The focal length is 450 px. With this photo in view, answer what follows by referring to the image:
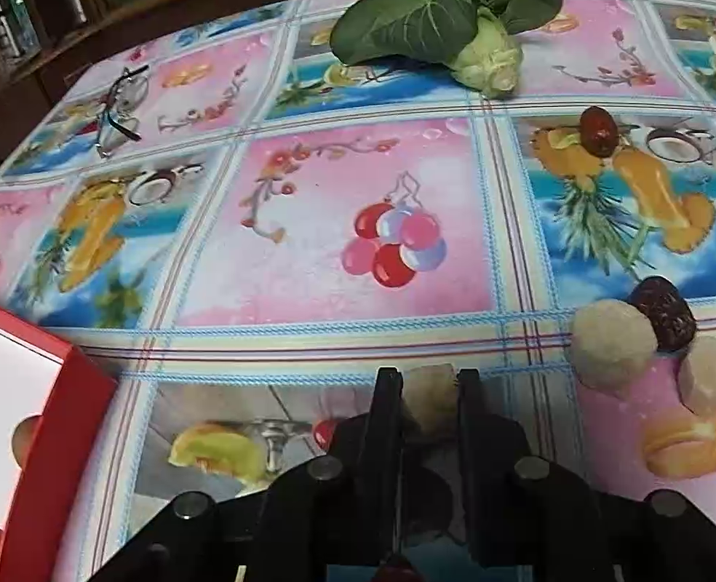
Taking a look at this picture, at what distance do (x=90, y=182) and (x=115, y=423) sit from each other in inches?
7.50

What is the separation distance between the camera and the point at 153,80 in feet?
1.090

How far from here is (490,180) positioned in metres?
0.179

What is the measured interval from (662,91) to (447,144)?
0.148 metres

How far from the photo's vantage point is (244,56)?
0.311 meters

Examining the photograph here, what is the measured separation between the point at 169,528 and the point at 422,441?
0.074 metres

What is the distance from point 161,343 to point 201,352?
0.067 ft

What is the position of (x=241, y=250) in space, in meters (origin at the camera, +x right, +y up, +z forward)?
(-0.049, 0.016, 0.182)

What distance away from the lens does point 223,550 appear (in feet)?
0.228

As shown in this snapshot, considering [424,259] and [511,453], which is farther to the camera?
[424,259]

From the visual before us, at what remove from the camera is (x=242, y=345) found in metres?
0.153

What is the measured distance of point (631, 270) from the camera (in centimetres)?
13.6

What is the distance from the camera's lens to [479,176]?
0.181m

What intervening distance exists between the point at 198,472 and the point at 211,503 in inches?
2.40

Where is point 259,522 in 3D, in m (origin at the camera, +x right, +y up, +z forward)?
(-0.017, -0.038, 0.066)

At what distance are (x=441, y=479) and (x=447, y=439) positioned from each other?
11 mm

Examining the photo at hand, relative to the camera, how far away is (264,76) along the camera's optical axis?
293 mm

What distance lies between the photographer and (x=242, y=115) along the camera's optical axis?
0.860ft

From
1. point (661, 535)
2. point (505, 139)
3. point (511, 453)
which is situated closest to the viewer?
point (661, 535)

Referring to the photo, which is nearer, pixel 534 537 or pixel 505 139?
pixel 534 537

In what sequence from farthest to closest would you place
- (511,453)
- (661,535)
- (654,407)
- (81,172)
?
(81,172) → (654,407) → (511,453) → (661,535)

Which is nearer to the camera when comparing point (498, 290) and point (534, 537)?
point (534, 537)

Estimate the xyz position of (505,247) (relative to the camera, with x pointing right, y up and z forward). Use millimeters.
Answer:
(53, 15, 155)
